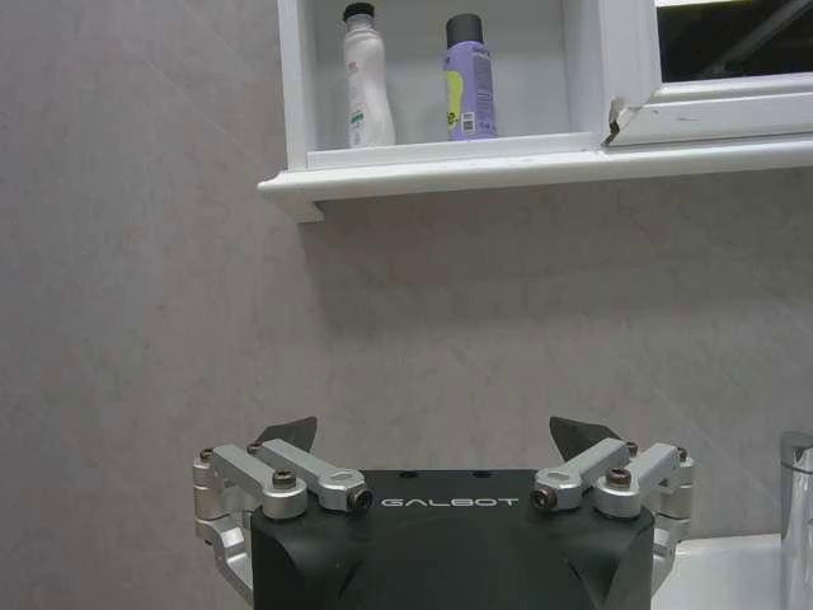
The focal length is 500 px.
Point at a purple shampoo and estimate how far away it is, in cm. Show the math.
Pixel: (466, 79)
Opposite edges: (447, 78), (492, 75)
Size in the image = √((492 - 447)² + (78 - 75)²) = 45 px
Actual size ≈ 4.2 cm
Distance from the camera = focal length · actual size / size in the image = 500 · 4.2 / 45 = 46.7 cm
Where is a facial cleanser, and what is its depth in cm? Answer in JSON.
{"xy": [365, 79], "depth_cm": 46.6}
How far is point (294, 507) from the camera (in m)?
0.13
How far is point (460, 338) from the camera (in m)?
0.53
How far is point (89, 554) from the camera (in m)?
0.55
